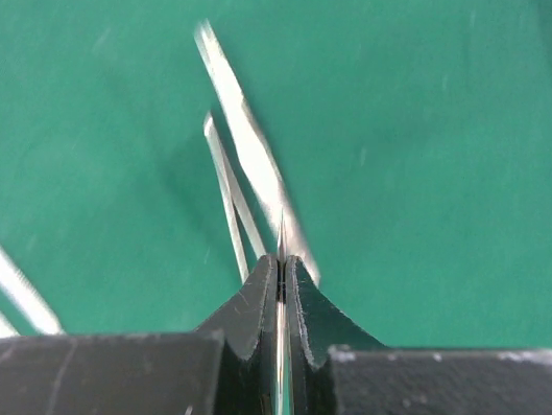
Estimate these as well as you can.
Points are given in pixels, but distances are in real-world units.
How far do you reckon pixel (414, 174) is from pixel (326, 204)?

Approximately 1.7 inches

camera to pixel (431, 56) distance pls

Approximately 6.6 inches

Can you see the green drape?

Yes

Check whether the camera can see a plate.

No

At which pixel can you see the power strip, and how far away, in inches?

Can't see any power strip

